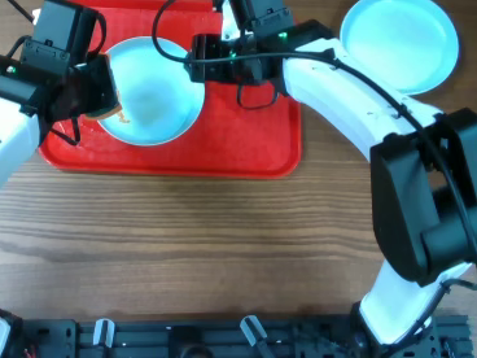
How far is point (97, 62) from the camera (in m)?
0.715
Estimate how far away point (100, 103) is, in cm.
71.9
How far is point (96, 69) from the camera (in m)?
0.716
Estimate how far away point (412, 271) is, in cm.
48.6
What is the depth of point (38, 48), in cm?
59.7
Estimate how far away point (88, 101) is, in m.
0.708
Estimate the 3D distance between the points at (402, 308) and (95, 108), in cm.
40.2
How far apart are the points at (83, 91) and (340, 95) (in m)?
0.283
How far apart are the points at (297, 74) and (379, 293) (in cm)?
25.1
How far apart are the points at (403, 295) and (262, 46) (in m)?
0.296
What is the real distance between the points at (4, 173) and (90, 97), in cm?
20.9
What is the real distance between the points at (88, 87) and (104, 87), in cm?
2.8
